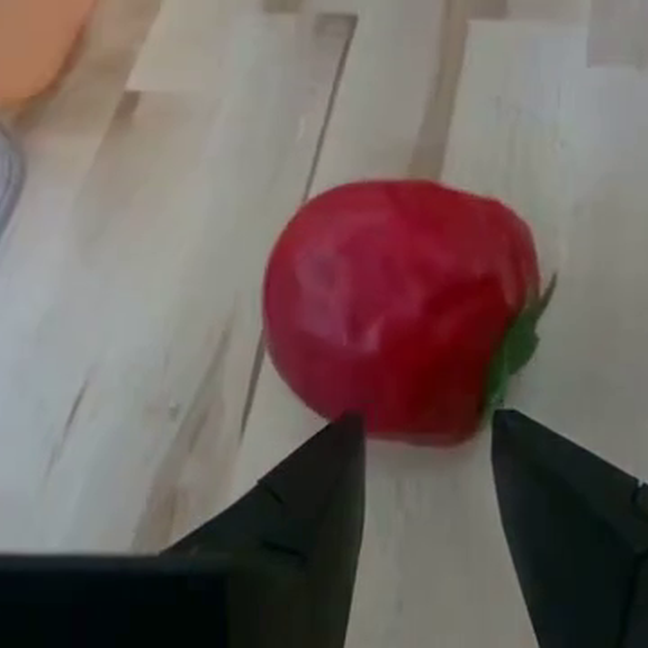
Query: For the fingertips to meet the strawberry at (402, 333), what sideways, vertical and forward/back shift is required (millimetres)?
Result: left by 6, up by 15, forward by 12
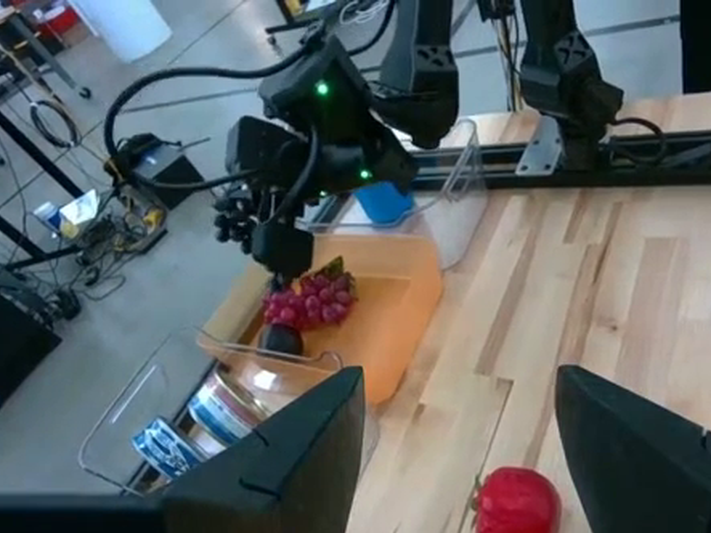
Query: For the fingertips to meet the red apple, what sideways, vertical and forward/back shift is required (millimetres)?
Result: right by 61, down by 214, forward by 192
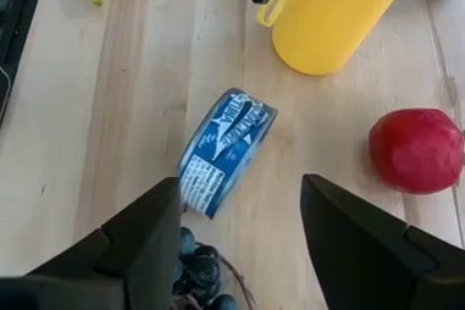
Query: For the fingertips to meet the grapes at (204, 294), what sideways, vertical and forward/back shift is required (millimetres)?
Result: left by 16, down by 125, forward by 98
